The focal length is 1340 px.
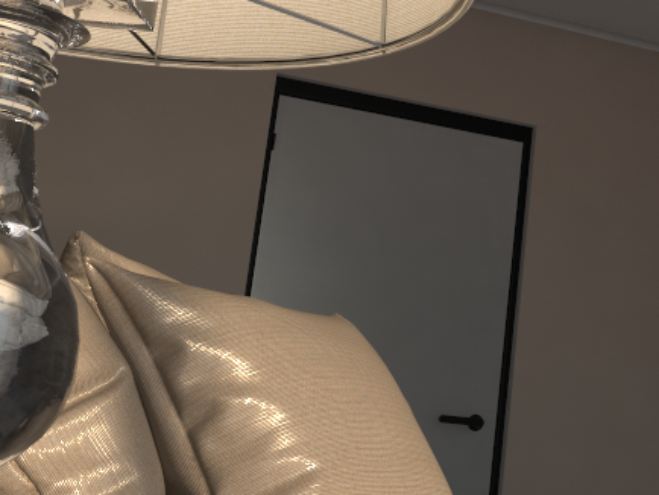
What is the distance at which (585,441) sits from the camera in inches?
194

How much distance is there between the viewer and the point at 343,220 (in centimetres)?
485

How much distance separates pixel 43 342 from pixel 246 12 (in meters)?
0.34

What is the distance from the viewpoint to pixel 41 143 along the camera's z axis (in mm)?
4578

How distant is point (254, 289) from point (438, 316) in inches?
26.3

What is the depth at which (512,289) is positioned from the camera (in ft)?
16.3

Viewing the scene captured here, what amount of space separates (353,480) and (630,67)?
3867mm

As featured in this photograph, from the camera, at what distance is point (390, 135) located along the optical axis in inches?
194

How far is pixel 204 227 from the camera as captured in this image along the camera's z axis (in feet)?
15.3

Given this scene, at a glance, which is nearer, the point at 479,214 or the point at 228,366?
the point at 228,366

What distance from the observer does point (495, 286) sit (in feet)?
16.3

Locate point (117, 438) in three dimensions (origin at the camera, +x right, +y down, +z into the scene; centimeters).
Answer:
(-23, 21, 157)

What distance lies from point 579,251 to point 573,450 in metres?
0.74

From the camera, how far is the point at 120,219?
4.61 m

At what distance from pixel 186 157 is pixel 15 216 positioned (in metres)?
4.05

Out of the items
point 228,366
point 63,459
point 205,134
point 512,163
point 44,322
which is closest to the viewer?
point 44,322

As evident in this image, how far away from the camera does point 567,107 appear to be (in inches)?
200

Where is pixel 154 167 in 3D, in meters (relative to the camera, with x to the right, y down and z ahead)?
(-0.57, -0.27, 4.66)

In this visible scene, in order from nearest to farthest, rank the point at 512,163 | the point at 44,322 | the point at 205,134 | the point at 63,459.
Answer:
1. the point at 44,322
2. the point at 63,459
3. the point at 205,134
4. the point at 512,163

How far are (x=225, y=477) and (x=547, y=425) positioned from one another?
3.45m

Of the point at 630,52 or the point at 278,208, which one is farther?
the point at 630,52

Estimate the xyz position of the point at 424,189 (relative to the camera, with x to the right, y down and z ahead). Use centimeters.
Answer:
(35, -21, 494)

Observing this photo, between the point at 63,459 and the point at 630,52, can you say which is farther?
the point at 630,52
